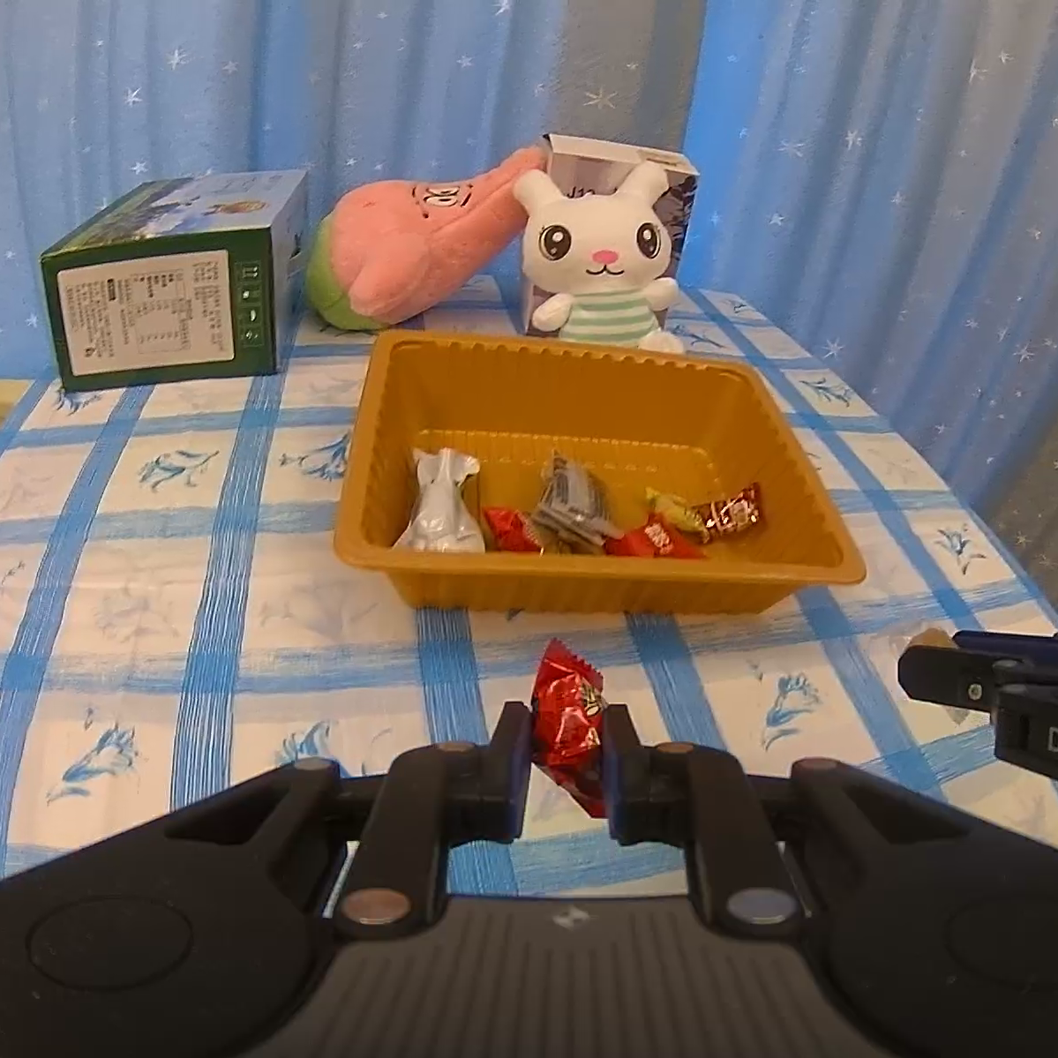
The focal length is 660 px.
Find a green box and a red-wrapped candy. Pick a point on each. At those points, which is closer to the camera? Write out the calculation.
Green box: at (174, 282), depth ≈ 41.0 cm
Red-wrapped candy: at (567, 716), depth ≈ 15.4 cm
Compare the depths: 15.4 < 41.0
Answer: red-wrapped candy
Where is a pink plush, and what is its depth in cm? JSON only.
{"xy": [410, 247], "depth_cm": 50.4}
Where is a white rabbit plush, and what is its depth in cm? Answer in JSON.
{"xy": [599, 259], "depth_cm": 48.7}
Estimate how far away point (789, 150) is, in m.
0.69
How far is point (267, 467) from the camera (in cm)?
40.7
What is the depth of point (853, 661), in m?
0.37
